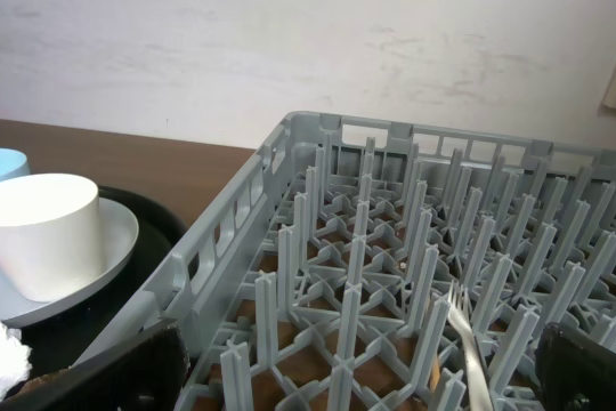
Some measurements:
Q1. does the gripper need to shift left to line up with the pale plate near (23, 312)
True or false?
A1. True

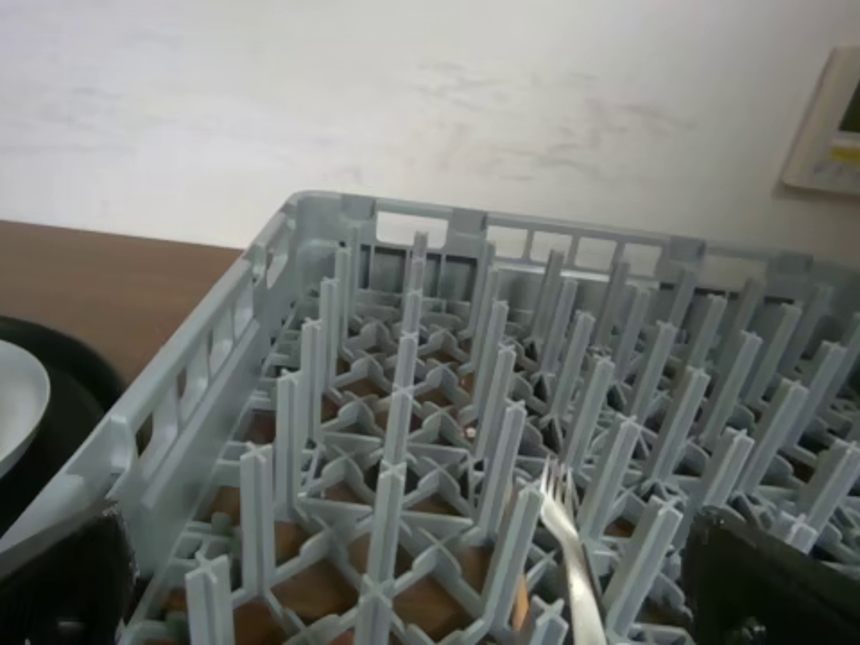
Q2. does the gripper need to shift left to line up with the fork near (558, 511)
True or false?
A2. False

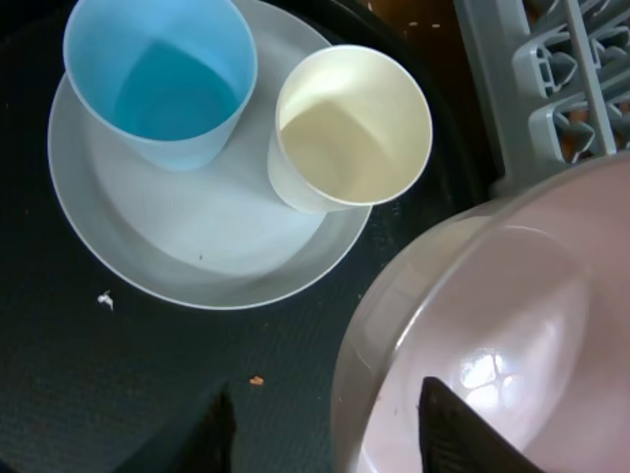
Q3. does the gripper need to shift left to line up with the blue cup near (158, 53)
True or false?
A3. True

